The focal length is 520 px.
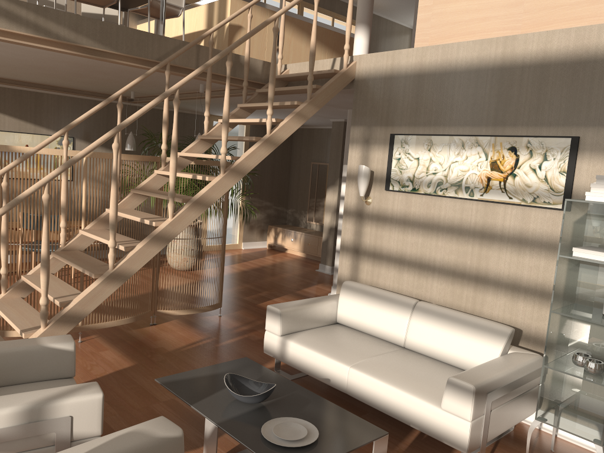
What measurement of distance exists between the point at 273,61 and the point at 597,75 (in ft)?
7.51

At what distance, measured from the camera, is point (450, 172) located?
4.09m

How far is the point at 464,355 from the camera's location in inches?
138

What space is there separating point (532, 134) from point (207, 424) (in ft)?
9.29

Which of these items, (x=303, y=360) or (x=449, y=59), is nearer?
(x=303, y=360)

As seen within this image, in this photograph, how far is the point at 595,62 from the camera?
3.33 m

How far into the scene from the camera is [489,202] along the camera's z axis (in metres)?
3.87

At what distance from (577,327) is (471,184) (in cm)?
128

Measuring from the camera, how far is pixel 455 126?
4.06 meters

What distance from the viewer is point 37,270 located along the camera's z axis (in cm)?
404

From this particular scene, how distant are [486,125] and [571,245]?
1.22 metres

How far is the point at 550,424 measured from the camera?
9.74 ft

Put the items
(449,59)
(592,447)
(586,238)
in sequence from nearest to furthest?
(586,238) < (592,447) < (449,59)

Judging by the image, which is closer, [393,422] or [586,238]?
[586,238]

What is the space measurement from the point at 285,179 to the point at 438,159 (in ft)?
21.0

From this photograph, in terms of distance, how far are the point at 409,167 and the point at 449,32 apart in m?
1.15

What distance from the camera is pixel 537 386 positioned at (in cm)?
339

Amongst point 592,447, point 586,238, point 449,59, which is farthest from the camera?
point 449,59

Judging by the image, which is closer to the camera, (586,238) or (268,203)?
(586,238)

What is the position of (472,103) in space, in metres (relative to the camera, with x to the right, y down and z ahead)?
(1.29, -0.93, 3.95)

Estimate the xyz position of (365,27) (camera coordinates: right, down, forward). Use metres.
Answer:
(0.78, -2.43, 6.37)

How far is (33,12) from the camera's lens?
390 cm

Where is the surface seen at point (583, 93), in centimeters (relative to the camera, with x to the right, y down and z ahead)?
(182, -86, 339)
